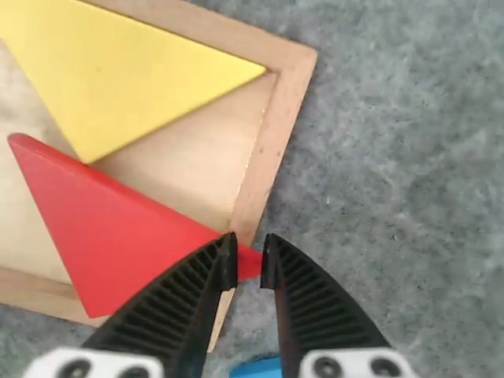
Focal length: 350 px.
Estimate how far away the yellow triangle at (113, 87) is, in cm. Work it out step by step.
True span ≈ 4.9 cm
Opposite edges: (87, 162), (137, 21)
Apparent span = √((137 − 87)² + (162 − 21)²) = 150 px
Distance = focal length × true span / apparent span = 350 × 4.9 / 150 = 11.4 cm
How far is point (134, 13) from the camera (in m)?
0.110
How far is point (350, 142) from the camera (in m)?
0.129
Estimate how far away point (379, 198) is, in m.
0.135
